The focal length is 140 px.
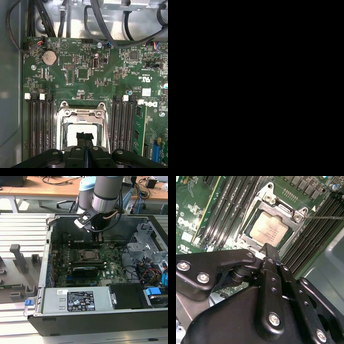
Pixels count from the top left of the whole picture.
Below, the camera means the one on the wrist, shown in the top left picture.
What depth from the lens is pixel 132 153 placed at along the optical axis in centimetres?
10.6

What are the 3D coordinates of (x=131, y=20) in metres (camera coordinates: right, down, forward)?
(0.074, -0.098, 0.218)

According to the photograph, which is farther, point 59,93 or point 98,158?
point 59,93

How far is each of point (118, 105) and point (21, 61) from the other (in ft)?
0.514

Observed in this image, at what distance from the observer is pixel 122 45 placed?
19.3 centimetres

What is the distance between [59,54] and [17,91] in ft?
0.266

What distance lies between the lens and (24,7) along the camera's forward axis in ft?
0.664

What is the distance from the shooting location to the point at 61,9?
0.208m

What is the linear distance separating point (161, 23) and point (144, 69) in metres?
0.067

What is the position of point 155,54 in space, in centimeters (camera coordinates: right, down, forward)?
(10.6, -4.3, 21.1)

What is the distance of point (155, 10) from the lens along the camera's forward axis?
0.221 m

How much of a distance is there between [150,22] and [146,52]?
51 millimetres

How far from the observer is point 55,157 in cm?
10.0

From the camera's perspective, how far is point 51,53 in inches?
7.69

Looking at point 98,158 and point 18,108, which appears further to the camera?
point 18,108

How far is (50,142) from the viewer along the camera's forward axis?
20.8cm
